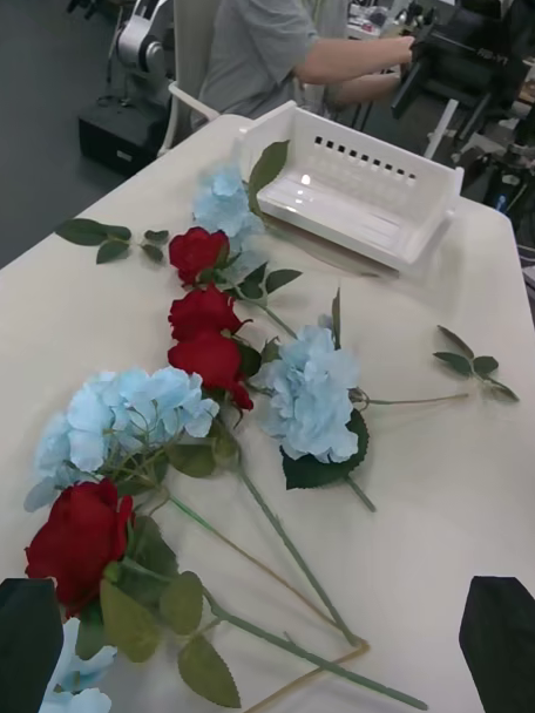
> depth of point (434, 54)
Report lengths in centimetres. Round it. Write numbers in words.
Forty-eight centimetres.
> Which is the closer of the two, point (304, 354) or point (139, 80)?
Point (304, 354).
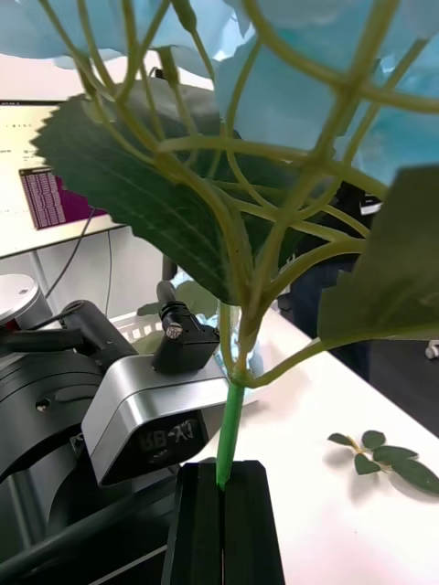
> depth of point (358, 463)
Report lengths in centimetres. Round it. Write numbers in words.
Forty-five centimetres.
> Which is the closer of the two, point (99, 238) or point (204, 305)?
Point (204, 305).
